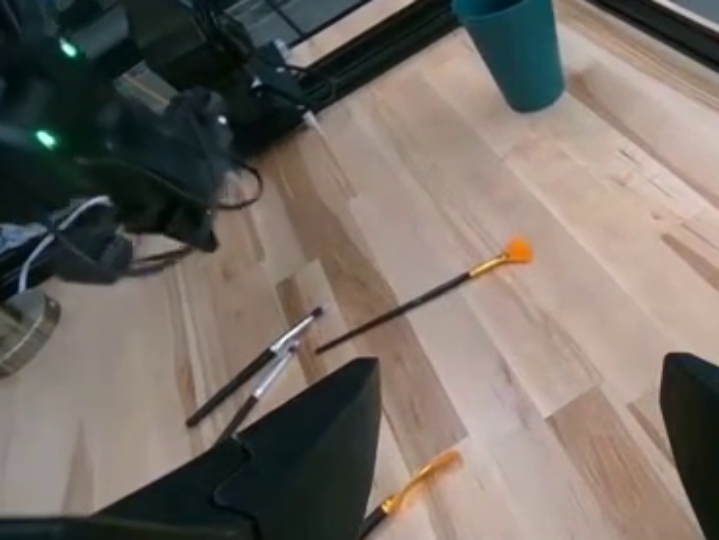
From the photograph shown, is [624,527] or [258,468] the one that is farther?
[624,527]

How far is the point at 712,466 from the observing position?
0.081 meters

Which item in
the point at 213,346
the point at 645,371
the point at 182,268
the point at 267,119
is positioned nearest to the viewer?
the point at 645,371

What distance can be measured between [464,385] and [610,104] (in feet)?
0.912

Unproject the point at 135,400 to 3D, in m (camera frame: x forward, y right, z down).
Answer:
(0.558, -0.180, 0.107)

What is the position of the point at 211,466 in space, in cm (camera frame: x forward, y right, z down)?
(7.1, -1.5, 2.1)

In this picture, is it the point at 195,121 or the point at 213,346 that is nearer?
the point at 195,121

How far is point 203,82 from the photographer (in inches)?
26.68

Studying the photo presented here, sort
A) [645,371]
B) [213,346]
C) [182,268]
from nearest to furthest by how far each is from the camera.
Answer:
1. [645,371]
2. [213,346]
3. [182,268]

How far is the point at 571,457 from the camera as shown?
13.55 inches

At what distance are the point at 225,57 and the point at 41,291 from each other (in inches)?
11.86

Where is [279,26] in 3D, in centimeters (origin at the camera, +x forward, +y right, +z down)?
(321.6, -37.7, -120.1)

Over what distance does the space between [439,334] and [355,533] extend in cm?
36.0

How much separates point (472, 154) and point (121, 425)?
0.367 meters

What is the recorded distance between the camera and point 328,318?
510 millimetres

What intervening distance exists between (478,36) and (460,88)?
122mm

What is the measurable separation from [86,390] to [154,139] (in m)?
0.255

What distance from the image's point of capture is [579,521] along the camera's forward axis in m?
0.321

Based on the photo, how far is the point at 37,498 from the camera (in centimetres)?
54.0

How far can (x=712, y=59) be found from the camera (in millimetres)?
473

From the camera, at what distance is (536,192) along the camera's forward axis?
1.598 ft

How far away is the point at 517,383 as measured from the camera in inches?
15.38

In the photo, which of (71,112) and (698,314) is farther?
(71,112)
